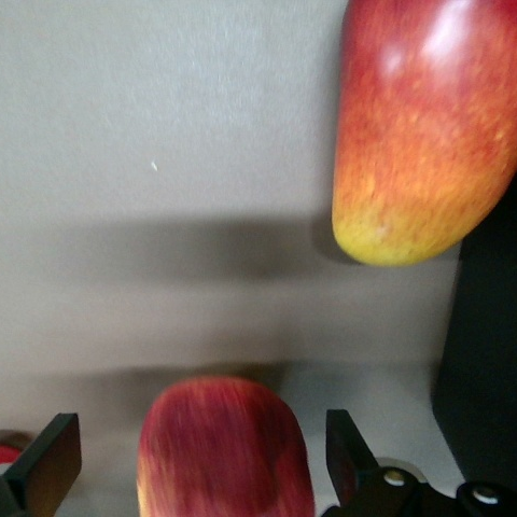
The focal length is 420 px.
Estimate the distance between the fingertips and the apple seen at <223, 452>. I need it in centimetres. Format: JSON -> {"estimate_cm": 2.8}
